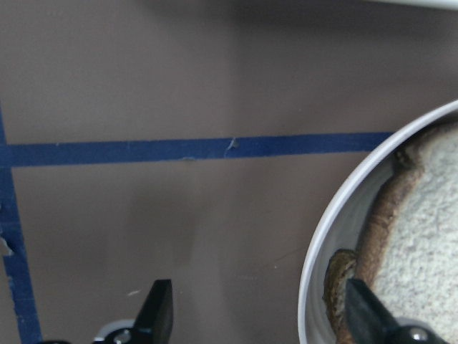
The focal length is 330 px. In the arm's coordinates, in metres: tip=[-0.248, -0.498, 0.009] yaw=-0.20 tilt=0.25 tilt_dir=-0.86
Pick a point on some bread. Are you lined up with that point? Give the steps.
Bread: at (404, 257)
Spot straight below the gripper: (247, 272)
Gap right in the picture ≈ 0.071 m
Gap up in the picture ≈ 0.015 m
Picture right, in the arm's axes = (cos(yaw), sin(yaw)) = (cos(-0.20), sin(-0.20)) = (0.980, -0.199)
Picture up, in the arm's axes = (-sin(yaw), cos(yaw)) = (0.199, 0.980)
Move = gap right · picture right + gap up · picture up = 0.071 · (0.980, -0.199) + 0.015 · (0.199, 0.980) = (0.073, 0.001) m
Goal = tip + move = (-0.248, -0.498) + (0.073, 0.001) = (-0.175, -0.497) m
Distance to move = √(0.073² + 0.001²) = 0.073 m
Lined up (within 0.02 m)? 0.073 ≥ 0.02, so no
